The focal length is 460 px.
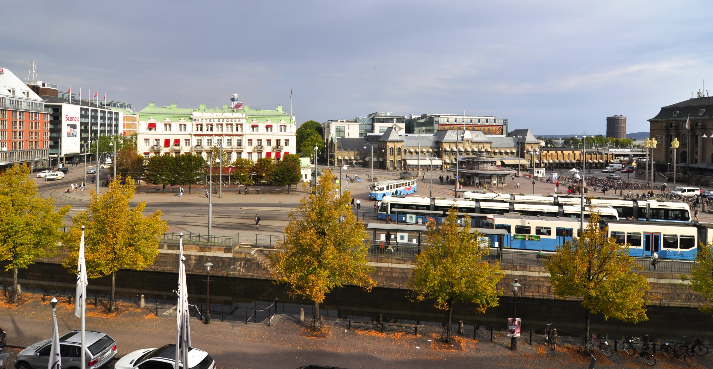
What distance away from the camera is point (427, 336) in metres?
23.2

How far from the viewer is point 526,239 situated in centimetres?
3641

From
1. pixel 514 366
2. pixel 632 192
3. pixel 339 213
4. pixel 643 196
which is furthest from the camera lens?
pixel 632 192

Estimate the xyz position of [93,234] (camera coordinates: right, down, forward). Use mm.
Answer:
(-14558, 2789, 25641)

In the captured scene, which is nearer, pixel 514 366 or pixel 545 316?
pixel 514 366

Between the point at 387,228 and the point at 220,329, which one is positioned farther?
the point at 387,228

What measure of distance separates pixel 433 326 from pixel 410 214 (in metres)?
19.7

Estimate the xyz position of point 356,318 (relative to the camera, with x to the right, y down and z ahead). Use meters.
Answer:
(-0.02, 8.28, 28.69)

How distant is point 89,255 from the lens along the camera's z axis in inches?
966

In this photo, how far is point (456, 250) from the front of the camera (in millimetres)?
22734

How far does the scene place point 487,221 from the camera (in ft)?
127

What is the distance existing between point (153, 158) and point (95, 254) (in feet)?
163

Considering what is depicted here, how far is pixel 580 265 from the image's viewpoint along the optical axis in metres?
21.6

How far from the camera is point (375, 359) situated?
65.5 feet

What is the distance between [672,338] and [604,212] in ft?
49.1

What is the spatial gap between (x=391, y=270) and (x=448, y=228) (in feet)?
36.8

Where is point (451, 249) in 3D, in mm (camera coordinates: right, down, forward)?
(4676, 3194, 22828)

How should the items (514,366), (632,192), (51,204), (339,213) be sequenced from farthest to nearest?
(632,192) → (51,204) → (339,213) → (514,366)

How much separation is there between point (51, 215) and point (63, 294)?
574 centimetres

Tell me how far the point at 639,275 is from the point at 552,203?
19.8 metres

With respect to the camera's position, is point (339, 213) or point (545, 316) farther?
point (545, 316)

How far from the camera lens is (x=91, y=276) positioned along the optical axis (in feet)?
83.0

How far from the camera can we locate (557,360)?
820 inches
